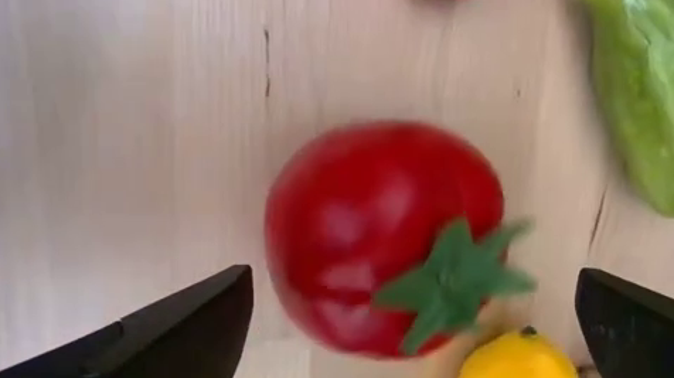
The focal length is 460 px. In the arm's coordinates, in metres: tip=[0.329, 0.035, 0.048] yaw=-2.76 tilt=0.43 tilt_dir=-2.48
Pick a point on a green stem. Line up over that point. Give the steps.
Green stem: at (450, 279)
Going straight down, the gripper lands at: (410, 274)
Offset right in the picture: about 0.011 m
Offset up in the picture: about -0.002 m
Picture right, in the arm's axes = (cos(yaw), sin(yaw)) = (cos(-2.76), sin(-2.76)) = (-0.928, -0.372)
Picture up, in the arm's axes = (-sin(yaw), cos(yaw)) = (0.372, -0.928)
Move = offset right * picture right + offset up * picture up = 0.011 * (-0.928, -0.372) + (-0.002) * (0.372, -0.928) = (-0.011, -0.002) m
Target = tip + move = (0.329, 0.035) + (-0.011, -0.002) = (0.318, 0.033) m
Distance to move = sqrt((-0.011)^2 + (-0.002)^2) = 0.011 m
Lined up before the move (within 0.02 m)? 0.011 < 0.02, so yes
